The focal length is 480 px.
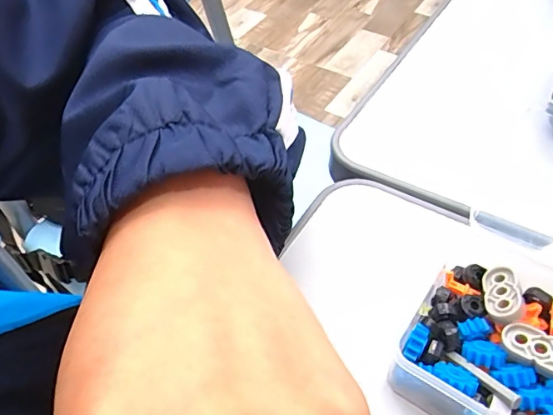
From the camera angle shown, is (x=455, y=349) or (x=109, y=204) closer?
(x=109, y=204)

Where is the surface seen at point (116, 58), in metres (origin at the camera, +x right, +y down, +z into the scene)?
(-0.064, -0.059, 0.190)

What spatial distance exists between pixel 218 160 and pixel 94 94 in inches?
2.89

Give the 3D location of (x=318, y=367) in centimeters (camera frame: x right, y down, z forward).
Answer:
(1.0, 3.9, 11.6)

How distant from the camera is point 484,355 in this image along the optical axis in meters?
0.17

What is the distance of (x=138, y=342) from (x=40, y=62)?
0.572ft

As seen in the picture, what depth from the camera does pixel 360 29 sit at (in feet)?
4.85

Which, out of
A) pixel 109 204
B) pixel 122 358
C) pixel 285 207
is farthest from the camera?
pixel 285 207

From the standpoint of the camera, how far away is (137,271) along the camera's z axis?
12.5cm

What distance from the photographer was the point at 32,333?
0.32 meters

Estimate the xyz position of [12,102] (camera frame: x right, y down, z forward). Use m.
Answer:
(-0.123, -0.049, 0.222)

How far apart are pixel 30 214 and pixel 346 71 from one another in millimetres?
986

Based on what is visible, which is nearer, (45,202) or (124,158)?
(124,158)

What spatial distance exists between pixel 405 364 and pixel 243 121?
0.329ft

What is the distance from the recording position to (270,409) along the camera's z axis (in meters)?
0.10

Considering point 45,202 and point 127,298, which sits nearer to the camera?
point 127,298

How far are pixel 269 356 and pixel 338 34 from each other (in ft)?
5.08

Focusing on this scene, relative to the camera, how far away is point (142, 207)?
0.14m

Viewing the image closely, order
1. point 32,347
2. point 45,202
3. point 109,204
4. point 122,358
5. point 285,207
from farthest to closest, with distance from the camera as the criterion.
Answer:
1. point 45,202
2. point 32,347
3. point 285,207
4. point 109,204
5. point 122,358

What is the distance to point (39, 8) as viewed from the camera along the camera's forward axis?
0.749ft

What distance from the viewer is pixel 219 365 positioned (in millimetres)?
106

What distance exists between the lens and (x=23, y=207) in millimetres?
568
